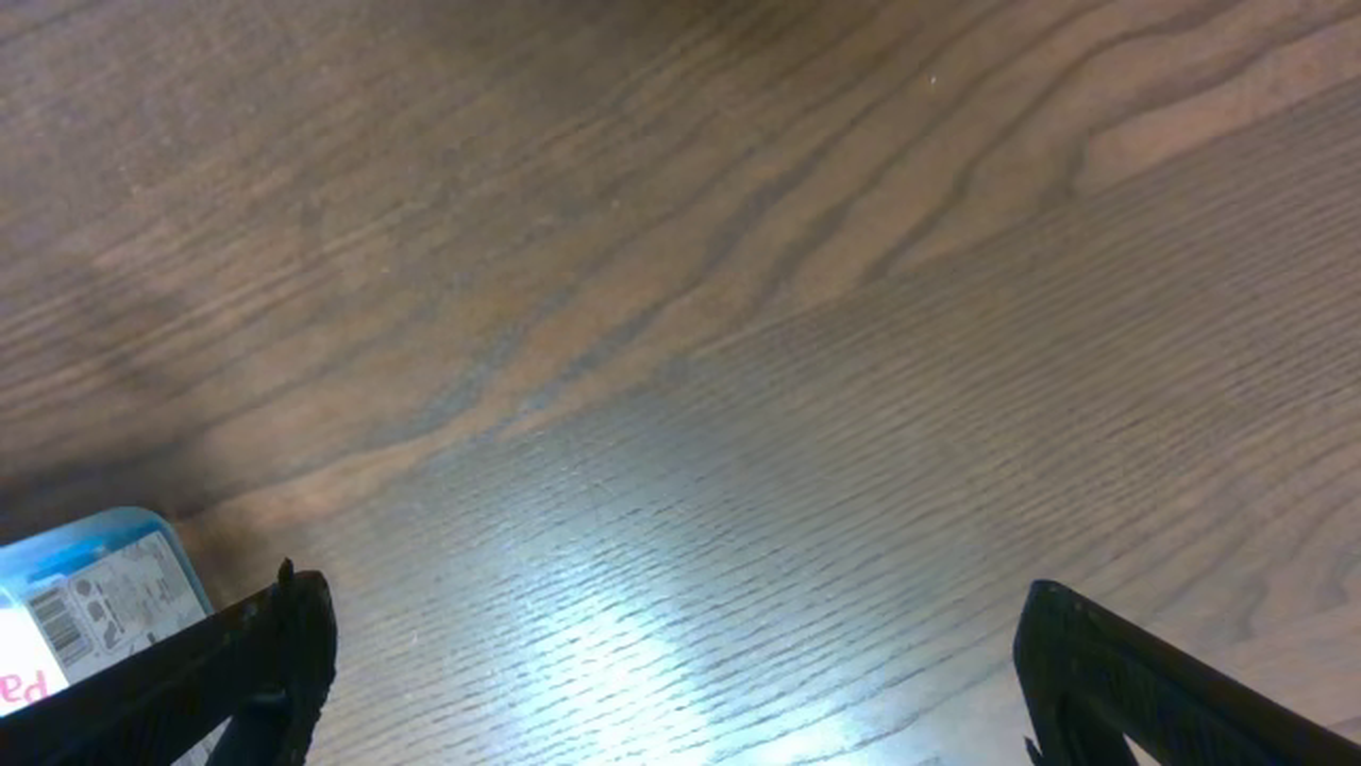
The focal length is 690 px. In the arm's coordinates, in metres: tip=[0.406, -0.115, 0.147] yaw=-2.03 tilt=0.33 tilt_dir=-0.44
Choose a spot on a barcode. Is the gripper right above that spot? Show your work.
Barcode: pixel (58, 626)
Spot straight below the gripper: (678, 433)
Error right in the picture ≈ -0.187 m
Error up in the picture ≈ -0.052 m
Picture right, in the arm's axes = (cos(yaw), sin(yaw)) = (cos(-2.03), sin(-2.03)) = (-0.443, -0.896)
Picture up, in the arm's axes = (-sin(yaw), cos(yaw)) = (0.896, -0.443)
Move = error right × picture right + error up × picture up = -0.187 × (-0.443, -0.896) + (-0.052) × (0.896, -0.443) = (0.036, 0.191) m
New position = tip + move = (0.406, -0.115) + (0.036, 0.191) = (0.442, 0.076) m
Distance to move = √(0.036² + 0.191²) = 0.194 m
Lined up (within 0.02 m)? 0.194 ≥ 0.02, so no
